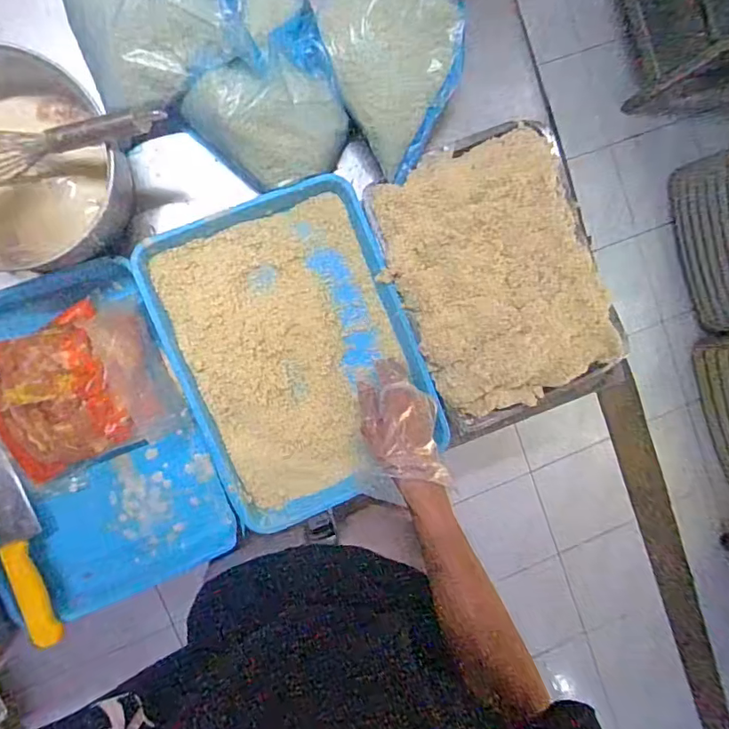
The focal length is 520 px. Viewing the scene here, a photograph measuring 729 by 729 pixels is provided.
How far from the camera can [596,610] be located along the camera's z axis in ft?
5.260

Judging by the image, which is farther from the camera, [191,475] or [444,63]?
[191,475]

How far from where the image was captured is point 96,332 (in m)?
0.622

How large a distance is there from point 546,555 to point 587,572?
0.414ft

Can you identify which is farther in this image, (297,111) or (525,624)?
(525,624)

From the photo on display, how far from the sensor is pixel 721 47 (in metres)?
1.283

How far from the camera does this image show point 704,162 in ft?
4.725

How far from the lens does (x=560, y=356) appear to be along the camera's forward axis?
687 mm

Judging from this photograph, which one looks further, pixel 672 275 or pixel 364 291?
pixel 672 275

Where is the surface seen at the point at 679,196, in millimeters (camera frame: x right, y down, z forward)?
(936, -498, 1537)

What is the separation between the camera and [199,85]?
607mm

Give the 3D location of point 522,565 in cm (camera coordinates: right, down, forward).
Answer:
(52.6, 67.2, 172.6)

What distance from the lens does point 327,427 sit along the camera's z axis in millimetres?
715

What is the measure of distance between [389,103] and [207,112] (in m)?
0.223

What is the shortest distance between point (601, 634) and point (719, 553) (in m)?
0.429

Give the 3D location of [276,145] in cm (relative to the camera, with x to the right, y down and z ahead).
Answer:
(-11.1, -27.4, 64.7)

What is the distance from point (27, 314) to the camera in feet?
2.163

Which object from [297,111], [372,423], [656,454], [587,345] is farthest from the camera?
[656,454]

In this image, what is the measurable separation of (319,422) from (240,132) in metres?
0.382

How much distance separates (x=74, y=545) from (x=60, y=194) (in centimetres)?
44.8

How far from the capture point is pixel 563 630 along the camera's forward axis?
1.667 meters

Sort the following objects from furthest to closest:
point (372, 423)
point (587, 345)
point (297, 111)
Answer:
1. point (587, 345)
2. point (297, 111)
3. point (372, 423)

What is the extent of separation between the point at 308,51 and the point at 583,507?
58.97 inches
